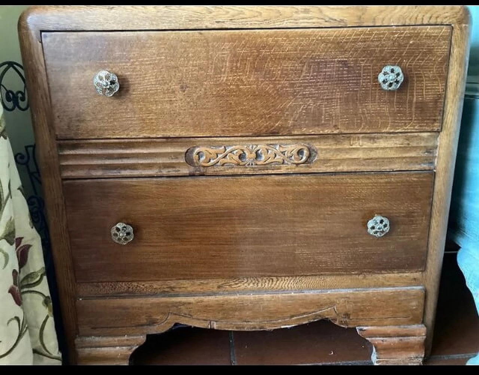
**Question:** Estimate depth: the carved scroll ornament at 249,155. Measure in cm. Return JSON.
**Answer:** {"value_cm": 127.5}

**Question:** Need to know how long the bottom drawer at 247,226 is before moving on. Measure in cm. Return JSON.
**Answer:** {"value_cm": 66.1}

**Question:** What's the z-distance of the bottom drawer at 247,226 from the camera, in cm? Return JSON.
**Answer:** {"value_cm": 132.2}

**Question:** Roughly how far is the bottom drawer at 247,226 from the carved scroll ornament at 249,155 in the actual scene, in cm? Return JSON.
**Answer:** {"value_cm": 13.7}

